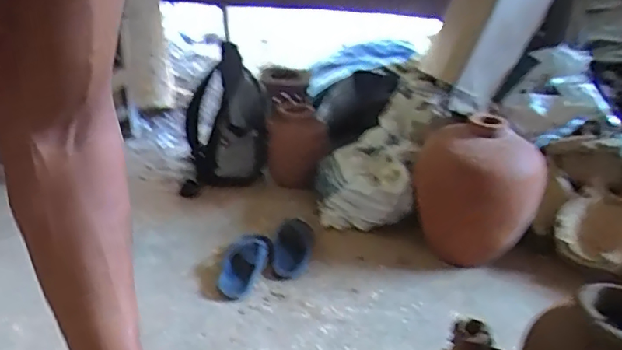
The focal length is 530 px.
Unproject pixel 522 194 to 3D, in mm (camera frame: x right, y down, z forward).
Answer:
(515, 46, 1283)

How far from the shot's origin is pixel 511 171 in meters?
1.283

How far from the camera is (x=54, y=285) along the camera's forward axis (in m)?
0.410

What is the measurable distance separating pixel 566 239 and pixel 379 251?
1.531 ft

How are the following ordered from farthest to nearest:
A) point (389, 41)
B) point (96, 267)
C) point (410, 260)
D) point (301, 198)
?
1. point (389, 41)
2. point (301, 198)
3. point (410, 260)
4. point (96, 267)

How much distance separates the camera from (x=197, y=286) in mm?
1247

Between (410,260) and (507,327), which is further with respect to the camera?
(410,260)

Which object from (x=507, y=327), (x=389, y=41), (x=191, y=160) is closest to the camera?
(x=507, y=327)

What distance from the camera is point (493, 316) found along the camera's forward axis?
1.121 m

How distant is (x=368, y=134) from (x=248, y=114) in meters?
0.369

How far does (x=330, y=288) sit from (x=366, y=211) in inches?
10.43

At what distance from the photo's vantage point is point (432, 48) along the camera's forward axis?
80.47 inches

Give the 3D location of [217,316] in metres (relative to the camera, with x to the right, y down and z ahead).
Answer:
(-0.206, 0.310, 1.160)

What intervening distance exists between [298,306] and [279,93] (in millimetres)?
1010

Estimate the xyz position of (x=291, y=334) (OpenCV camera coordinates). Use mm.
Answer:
(-40, 337, 1120)

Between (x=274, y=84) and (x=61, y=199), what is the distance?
1708 mm

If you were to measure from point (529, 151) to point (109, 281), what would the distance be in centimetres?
108.5

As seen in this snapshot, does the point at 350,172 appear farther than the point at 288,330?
Yes

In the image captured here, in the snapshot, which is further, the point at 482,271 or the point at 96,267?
the point at 482,271

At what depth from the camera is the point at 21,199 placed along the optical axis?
0.394 metres

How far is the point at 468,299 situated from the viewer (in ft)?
3.876

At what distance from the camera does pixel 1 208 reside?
1498 mm

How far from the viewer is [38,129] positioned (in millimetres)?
361
